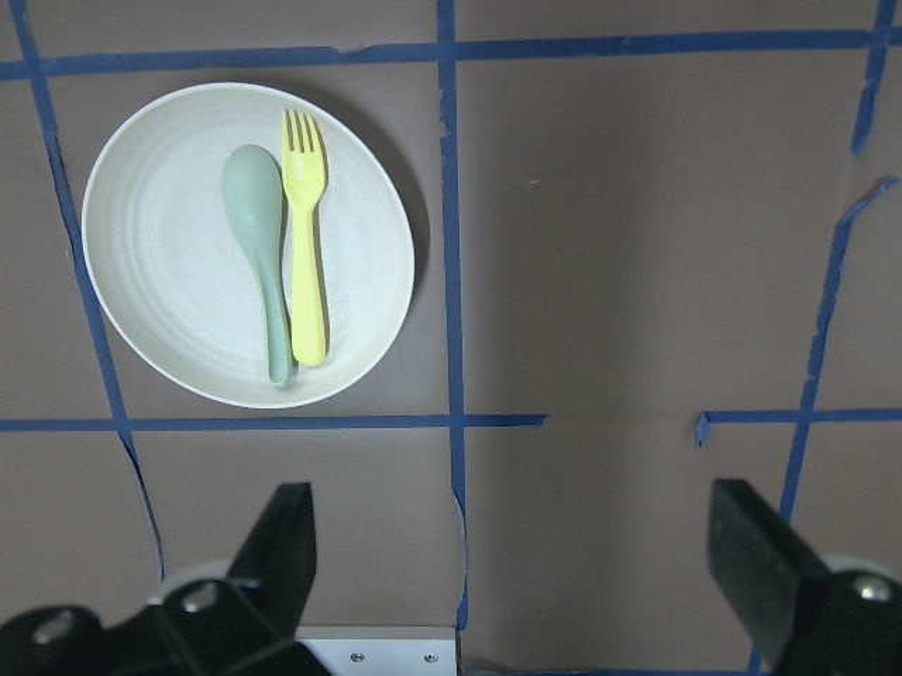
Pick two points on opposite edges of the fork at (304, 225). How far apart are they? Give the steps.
Actual span ≈ 15.4 cm
Edge pixels: (304, 113), (304, 364)
Span in the image = 364 − 113 = 251 px
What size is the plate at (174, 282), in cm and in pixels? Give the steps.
Actual span ≈ 19.6 cm
Edge pixels: (125, 122), (371, 368)
Span in the image = √((371 − 125)² + (368 − 122)²) = 348 px
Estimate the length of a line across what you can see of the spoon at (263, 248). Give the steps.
Actual span ≈ 14.4 cm
Edge pixels: (243, 147), (289, 377)
Span in the image = √((289 − 243)² + (377 − 147)²) = 235 px
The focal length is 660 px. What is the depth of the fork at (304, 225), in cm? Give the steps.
Depth = focal length × actual span / span in the image = 660 × 15.4 / 251 = 40.5 cm
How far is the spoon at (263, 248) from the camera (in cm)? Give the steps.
Depth = focal length × actual span / span in the image = 660 × 14.4 / 235 = 40.4 cm
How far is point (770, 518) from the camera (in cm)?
12.3
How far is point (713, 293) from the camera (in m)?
0.418
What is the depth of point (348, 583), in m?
0.516
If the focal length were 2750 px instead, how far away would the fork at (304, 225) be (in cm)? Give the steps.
Depth = focal length × actual span / span in the image = 2750 × 15.4 / 251 = 168.7 cm
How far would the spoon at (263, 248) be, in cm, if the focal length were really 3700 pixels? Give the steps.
Depth = focal length × actual span / span in the image = 3700 × 14.4 / 235 = 226.7 cm
